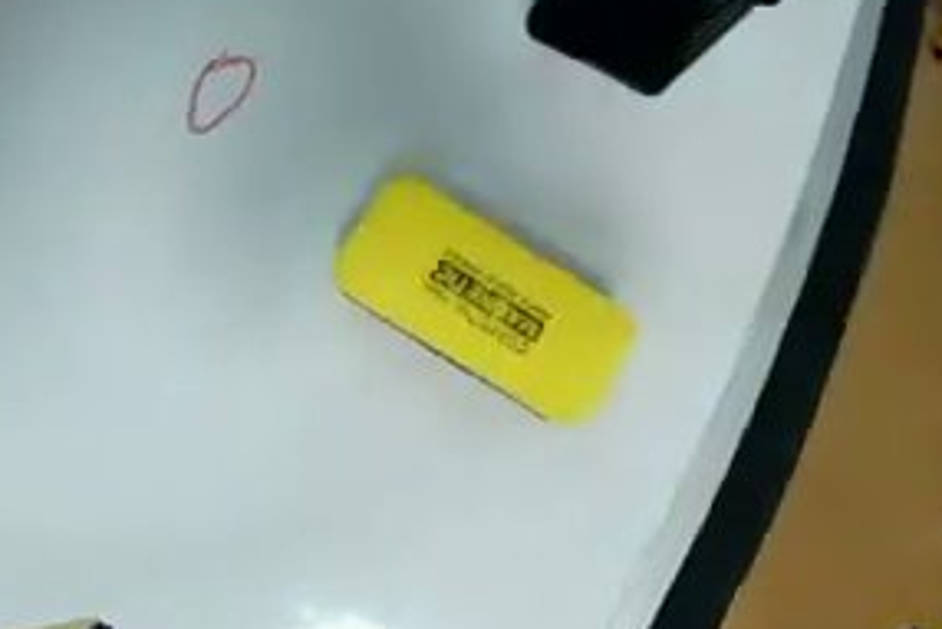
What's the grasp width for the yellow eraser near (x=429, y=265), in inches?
2.0 in
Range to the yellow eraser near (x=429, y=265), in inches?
9.8 in
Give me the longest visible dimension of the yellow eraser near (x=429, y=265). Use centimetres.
10.9 cm
